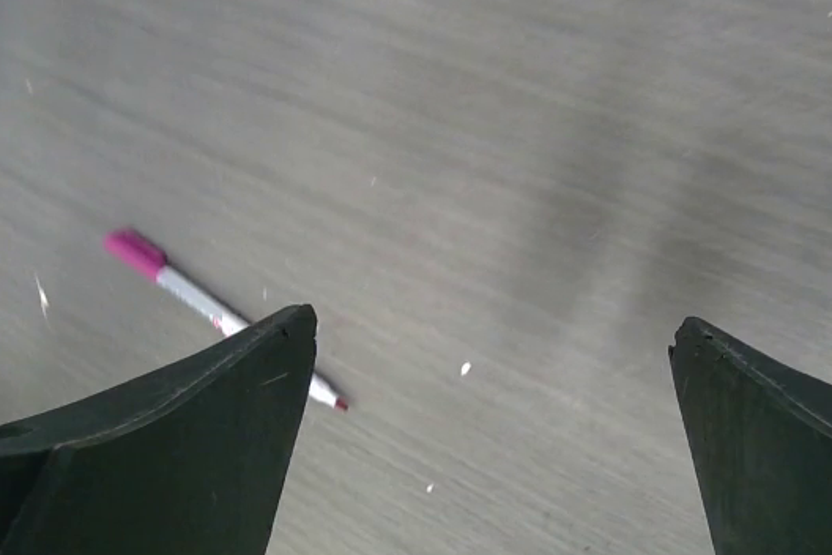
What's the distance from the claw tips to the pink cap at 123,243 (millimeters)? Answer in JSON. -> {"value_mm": 276}
